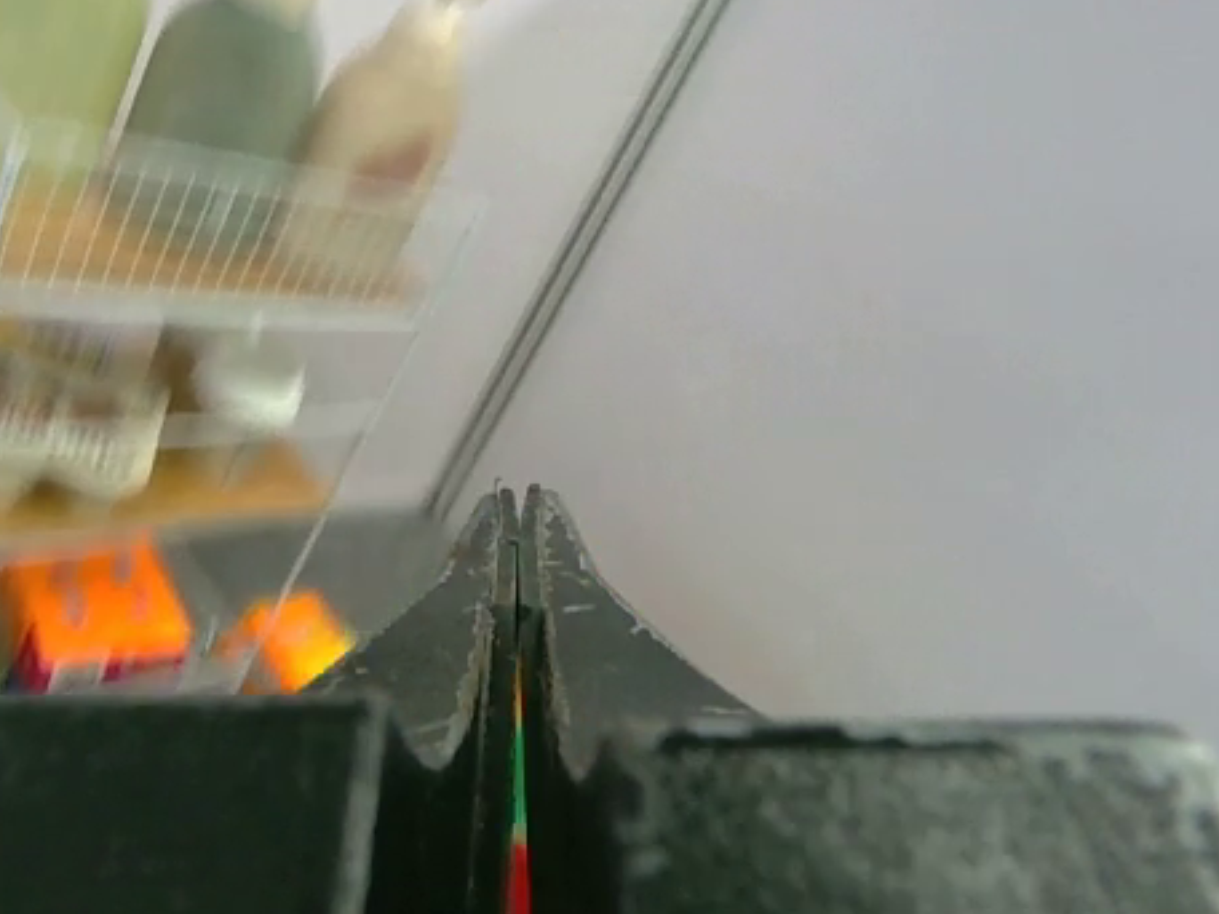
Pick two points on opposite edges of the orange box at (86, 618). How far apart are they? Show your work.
Physical span ≈ 11.3 cm
Opposite edges: (12, 632), (180, 602)
Apparent span = √((180 - 12)² + (632 - 602)²) = 171 px
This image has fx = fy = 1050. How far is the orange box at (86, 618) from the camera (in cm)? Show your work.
Depth = focal length × physical span / apparent span = 1050 × 11.3 / 171 = 69.4 cm
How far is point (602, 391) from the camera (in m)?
1.184
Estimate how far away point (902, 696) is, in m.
0.941
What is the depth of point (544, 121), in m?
1.063
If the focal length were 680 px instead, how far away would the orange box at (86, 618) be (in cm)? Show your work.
Depth = focal length × physical span / apparent span = 680 × 11.3 / 171 = 44.9 cm
